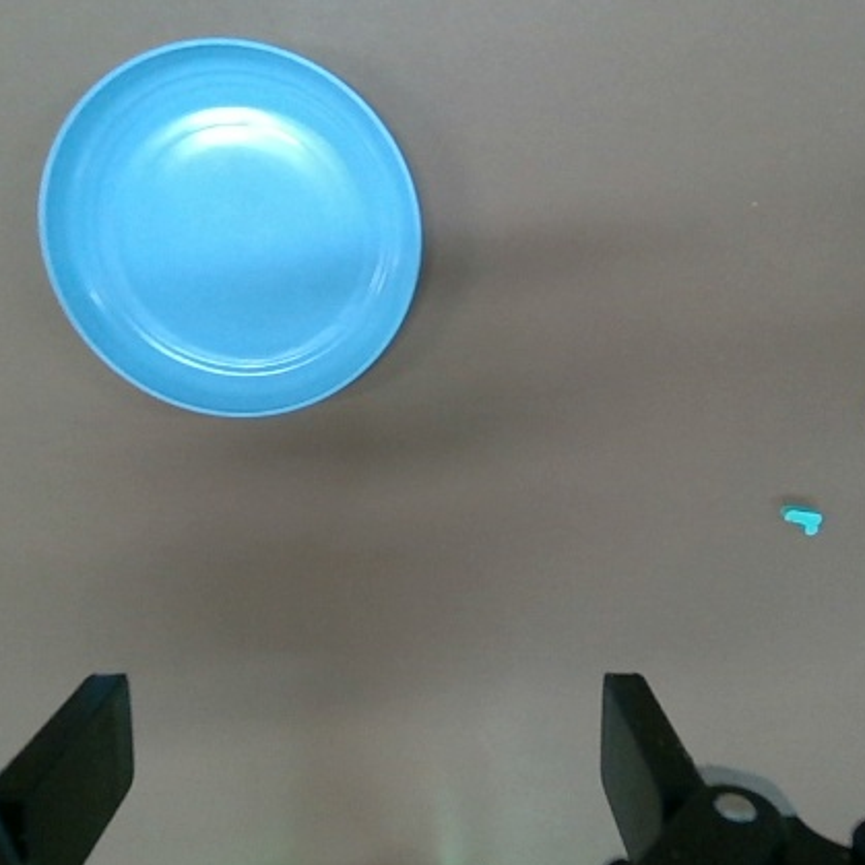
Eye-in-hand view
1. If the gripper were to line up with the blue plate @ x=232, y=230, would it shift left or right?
The answer is left.
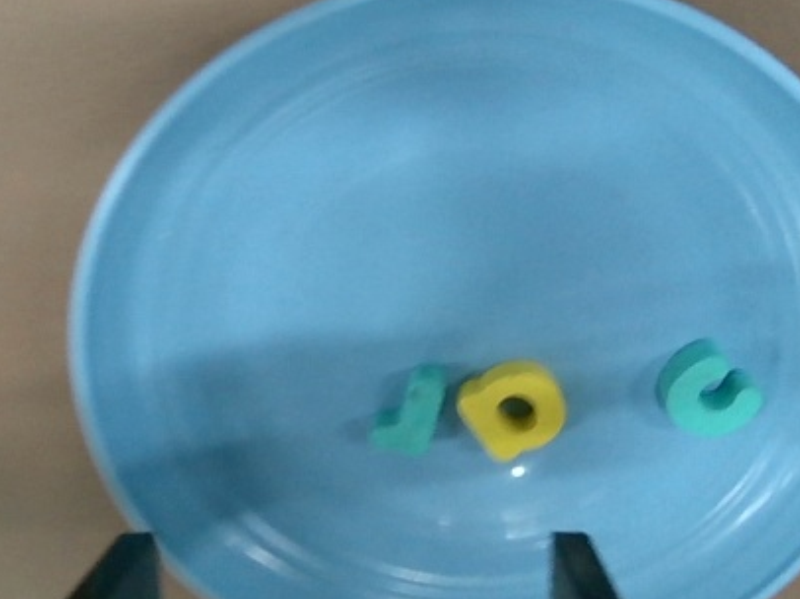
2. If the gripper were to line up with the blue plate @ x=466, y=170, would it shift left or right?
The answer is right.
